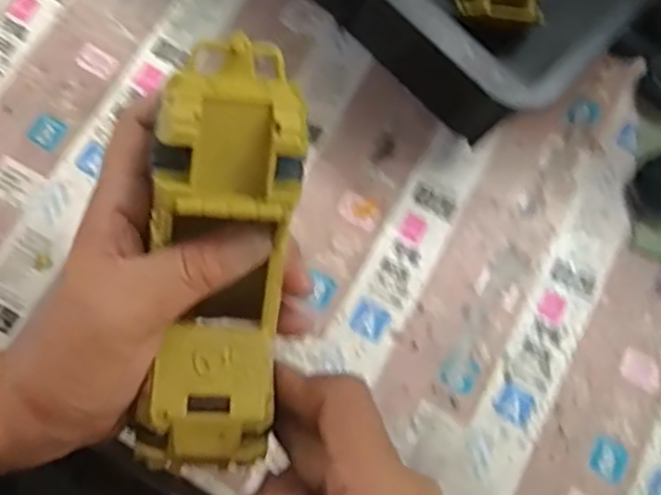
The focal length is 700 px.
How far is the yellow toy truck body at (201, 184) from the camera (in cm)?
27.8
